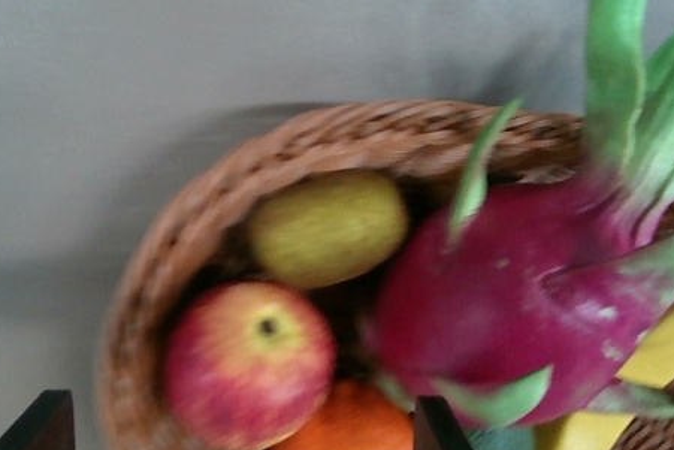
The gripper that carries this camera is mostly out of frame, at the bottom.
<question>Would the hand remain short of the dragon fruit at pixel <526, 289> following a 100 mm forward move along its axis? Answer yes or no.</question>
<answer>no</answer>
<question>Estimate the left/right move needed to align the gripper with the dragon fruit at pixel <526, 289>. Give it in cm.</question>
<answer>right by 9.8</answer>
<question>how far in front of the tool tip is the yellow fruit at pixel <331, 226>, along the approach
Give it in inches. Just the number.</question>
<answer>2.8</answer>
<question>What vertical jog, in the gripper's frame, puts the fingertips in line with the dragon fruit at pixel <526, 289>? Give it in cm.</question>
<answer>up by 3.0</answer>
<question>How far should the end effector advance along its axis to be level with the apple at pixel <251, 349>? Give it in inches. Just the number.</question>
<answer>2.6</answer>
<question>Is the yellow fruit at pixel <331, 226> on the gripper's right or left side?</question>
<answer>right</answer>
